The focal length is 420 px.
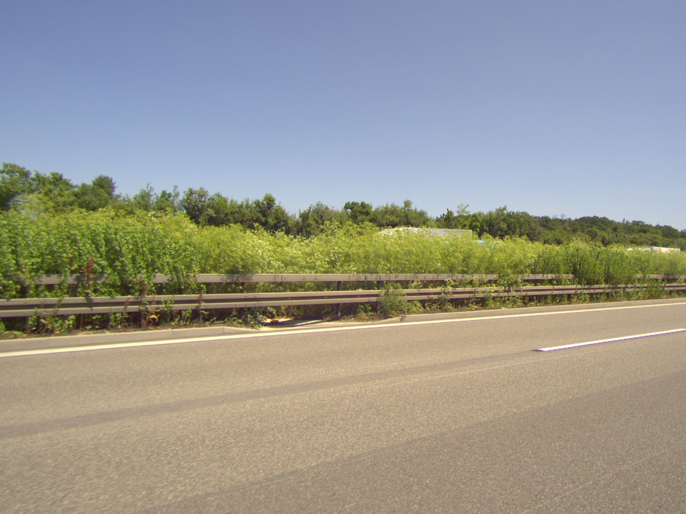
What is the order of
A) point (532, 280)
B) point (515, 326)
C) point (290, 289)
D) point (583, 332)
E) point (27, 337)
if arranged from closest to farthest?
point (27, 337), point (583, 332), point (515, 326), point (290, 289), point (532, 280)

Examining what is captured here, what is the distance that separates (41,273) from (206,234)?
325 cm

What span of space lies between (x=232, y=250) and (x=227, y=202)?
93.1 ft

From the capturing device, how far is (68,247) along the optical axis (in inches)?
324

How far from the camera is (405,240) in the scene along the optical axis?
12.5 meters

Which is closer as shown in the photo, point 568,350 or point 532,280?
point 568,350

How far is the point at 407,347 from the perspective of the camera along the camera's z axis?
7.57 m

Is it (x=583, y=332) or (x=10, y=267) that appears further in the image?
(x=583, y=332)

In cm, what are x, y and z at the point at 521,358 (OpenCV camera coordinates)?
(283, 154, 663)

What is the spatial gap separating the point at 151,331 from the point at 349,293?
4917 mm

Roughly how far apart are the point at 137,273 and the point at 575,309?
13.2 meters

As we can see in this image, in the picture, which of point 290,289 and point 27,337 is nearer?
point 27,337

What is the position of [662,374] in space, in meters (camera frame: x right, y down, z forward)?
(4.44, 1.56, 5.81)

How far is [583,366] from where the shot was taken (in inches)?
245

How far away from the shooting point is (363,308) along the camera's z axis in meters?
11.9

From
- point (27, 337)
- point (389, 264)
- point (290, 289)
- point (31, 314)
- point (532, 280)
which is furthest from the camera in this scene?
point (532, 280)

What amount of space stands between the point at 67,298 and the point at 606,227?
80242 mm

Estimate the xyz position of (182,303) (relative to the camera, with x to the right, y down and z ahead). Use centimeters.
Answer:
(-337, 95, 901)

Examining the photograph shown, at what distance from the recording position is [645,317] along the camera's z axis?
1237 cm

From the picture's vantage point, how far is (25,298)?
765 cm

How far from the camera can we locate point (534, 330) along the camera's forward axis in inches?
368

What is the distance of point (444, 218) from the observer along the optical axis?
4921 cm

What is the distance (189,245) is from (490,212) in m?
47.9
